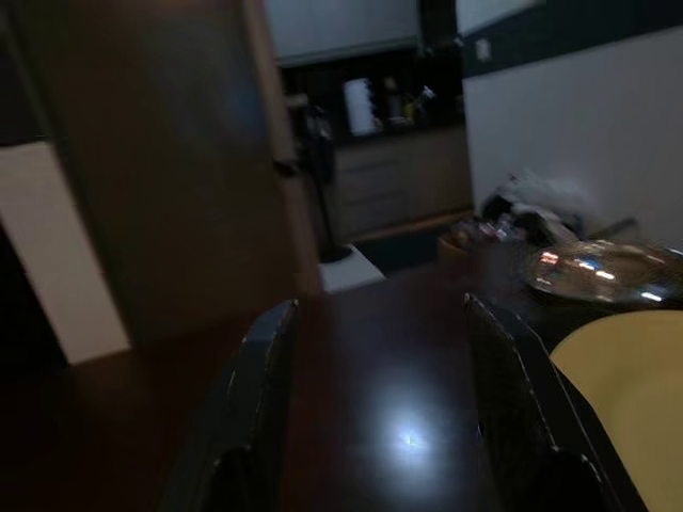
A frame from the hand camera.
- From this vantage point, how far off is pixel 533,392?
A. 157 millimeters
B. 73 millimeters
C. 339 millimeters
D. 34 millimeters
- B
- Between pixel 371,365 and pixel 41,101, what's the distance?
A. 2143 millimeters
B. 1360 millimeters
C. 3376 millimeters
D. 864 millimeters
- D
- Which is at less depth: pixel 508,299 or pixel 20,261?
A. pixel 508,299
B. pixel 20,261
- A
- Q: distance between pixel 20,261 and pixel 533,392?
A. 287 millimeters
B. 1134 millimeters
C. 571 millimeters
- B
